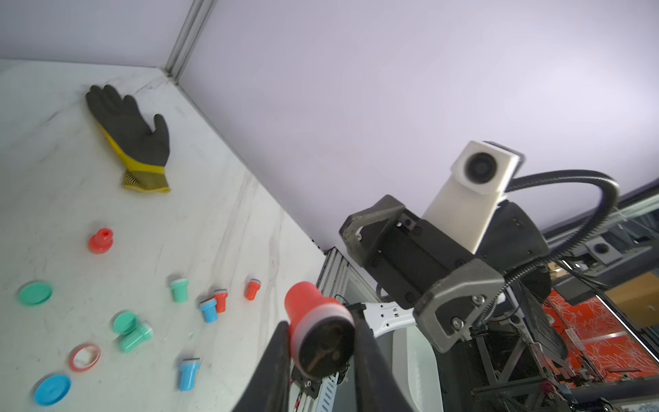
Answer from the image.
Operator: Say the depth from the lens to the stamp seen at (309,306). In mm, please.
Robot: 93 mm
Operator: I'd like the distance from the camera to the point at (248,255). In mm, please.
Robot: 538 mm
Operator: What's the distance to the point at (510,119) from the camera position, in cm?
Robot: 53 cm
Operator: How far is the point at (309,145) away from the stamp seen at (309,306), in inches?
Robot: 25 in
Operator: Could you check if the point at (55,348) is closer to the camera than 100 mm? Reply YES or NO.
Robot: NO
